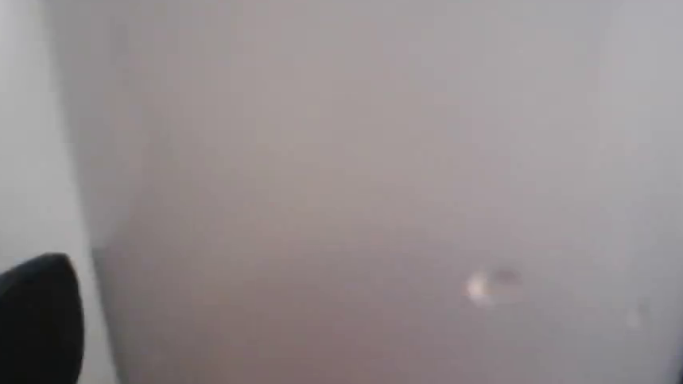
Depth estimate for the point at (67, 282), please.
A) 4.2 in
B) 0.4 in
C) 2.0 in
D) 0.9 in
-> A) 4.2 in
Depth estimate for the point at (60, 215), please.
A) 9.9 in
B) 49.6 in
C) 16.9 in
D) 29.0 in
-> A) 9.9 in
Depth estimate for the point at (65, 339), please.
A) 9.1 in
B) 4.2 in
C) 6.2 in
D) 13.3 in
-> B) 4.2 in
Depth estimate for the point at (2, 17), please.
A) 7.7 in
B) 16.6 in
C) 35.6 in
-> B) 16.6 in
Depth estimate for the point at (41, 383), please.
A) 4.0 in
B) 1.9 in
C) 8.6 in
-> A) 4.0 in
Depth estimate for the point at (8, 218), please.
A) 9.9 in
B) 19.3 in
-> A) 9.9 in
